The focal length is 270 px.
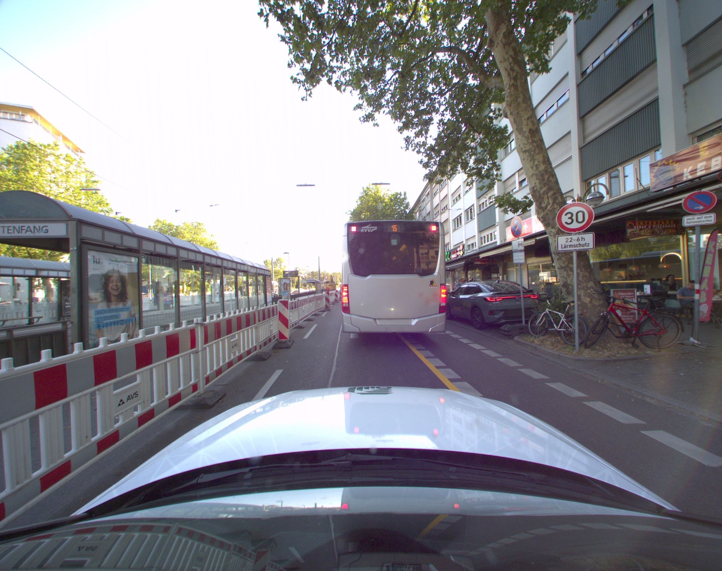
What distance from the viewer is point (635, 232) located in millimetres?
8463

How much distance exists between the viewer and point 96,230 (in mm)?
4907

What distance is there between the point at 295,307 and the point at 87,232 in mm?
5712

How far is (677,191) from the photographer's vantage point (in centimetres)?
695

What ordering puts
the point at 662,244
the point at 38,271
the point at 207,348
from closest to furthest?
the point at 207,348 < the point at 38,271 < the point at 662,244

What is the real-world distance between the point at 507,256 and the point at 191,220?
65.2 ft

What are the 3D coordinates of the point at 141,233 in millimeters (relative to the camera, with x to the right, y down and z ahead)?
(-5224, -1165, 6283)

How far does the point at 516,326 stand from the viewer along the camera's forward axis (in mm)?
7423

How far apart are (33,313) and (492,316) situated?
20266 millimetres

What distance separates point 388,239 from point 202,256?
6.22 meters

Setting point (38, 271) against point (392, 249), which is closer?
point (392, 249)

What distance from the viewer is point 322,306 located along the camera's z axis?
54.8 feet

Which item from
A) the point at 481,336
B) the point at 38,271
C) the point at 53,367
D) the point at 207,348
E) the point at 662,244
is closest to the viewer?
the point at 207,348

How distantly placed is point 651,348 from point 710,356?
0.74m

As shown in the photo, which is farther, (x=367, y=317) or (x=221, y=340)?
(x=367, y=317)

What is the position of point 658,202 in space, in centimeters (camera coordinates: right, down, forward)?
(784, -214, 726)

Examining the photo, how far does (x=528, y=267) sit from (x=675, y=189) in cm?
1024

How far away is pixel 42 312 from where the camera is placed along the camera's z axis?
1357 centimetres

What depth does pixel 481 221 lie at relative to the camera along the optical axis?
875 inches

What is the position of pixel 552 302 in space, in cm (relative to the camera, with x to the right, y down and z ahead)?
(451, 45, 653)

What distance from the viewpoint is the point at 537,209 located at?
622cm

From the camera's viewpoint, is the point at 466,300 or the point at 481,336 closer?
the point at 481,336

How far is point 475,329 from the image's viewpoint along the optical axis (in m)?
9.02
